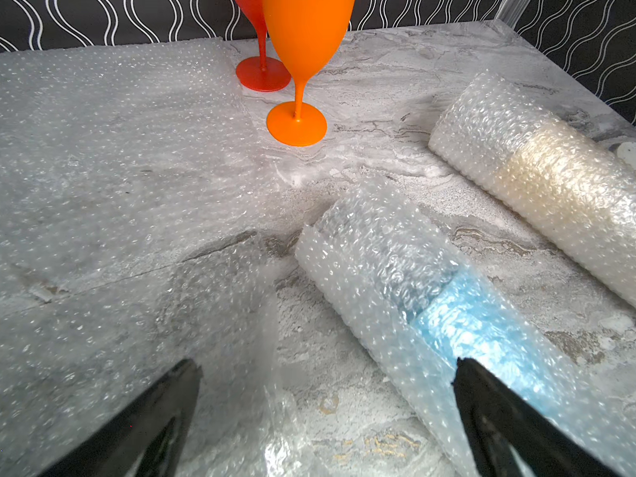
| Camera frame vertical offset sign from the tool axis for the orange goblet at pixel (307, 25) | up |
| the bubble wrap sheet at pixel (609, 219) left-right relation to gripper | right |
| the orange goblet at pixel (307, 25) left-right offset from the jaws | left 2 centimeters |
